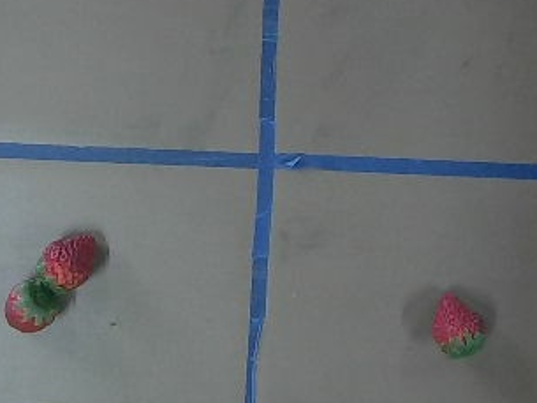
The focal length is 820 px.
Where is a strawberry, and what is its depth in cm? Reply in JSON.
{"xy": [458, 329], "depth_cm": 49.4}
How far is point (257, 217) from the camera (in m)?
0.52
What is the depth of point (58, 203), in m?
0.52
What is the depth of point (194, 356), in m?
0.52
